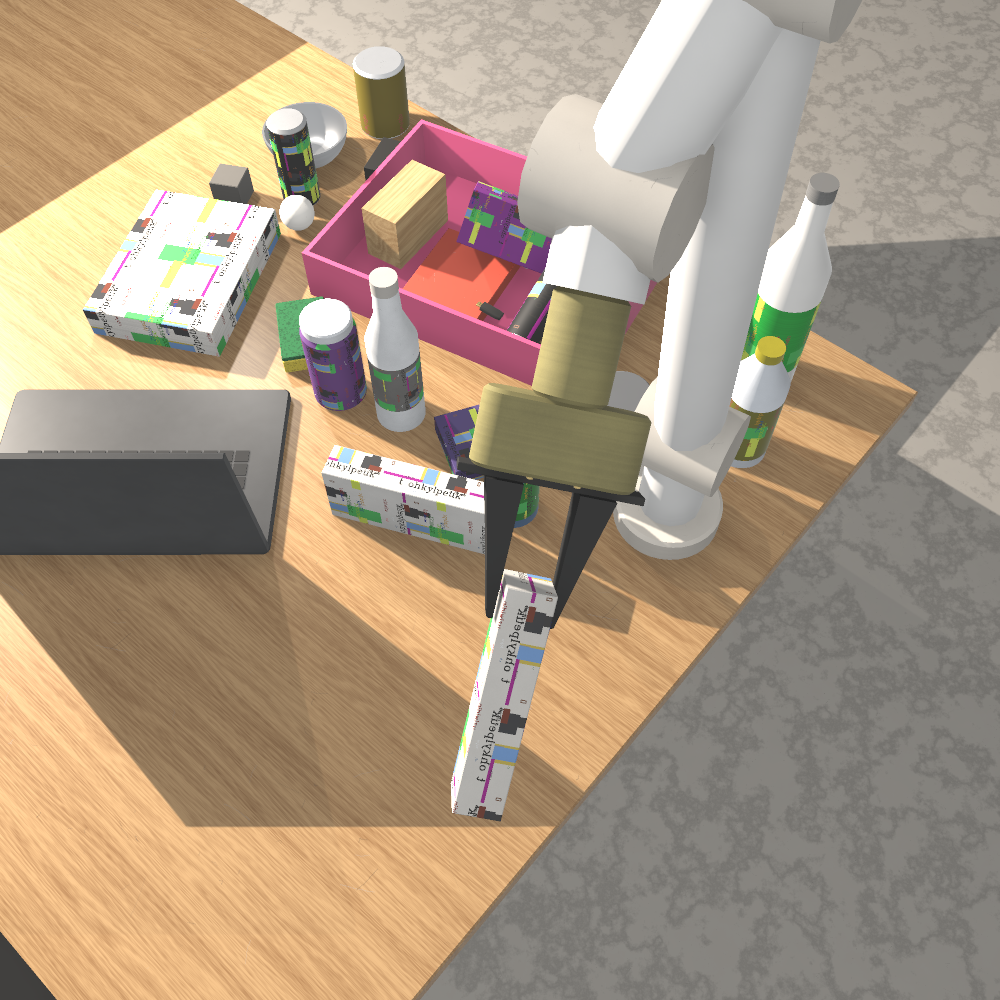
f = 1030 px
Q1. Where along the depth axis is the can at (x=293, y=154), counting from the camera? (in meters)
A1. 1.38

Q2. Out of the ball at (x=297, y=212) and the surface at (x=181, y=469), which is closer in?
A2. surface at (x=181, y=469)

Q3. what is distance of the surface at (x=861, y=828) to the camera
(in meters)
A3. 1.87

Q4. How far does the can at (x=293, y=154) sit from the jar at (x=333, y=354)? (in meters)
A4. 0.37

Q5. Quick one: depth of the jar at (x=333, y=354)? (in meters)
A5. 1.17

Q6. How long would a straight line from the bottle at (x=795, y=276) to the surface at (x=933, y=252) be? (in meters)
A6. 1.79

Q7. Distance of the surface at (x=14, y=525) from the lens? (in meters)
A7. 1.09

